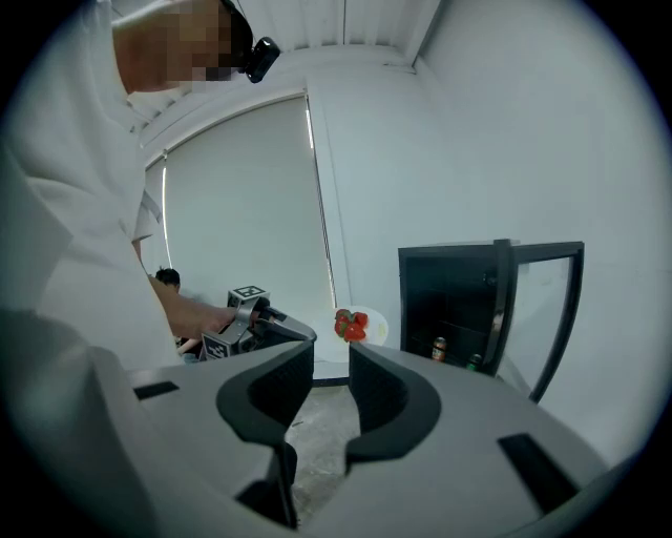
In three-dimensional space, how far apart are the spot at [339, 183] and the plate at [374, 329] in meters? Just the number.
0.965
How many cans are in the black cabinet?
There are two cans in it.
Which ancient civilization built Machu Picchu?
The Inca
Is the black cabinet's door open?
Yes, it's open.
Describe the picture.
A wide-angle view past dark gripper jaws shows a person in white holding a device, a plate of red items, and a small black cabinet with its door open against white walls.
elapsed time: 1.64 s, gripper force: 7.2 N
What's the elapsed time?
1.64 s
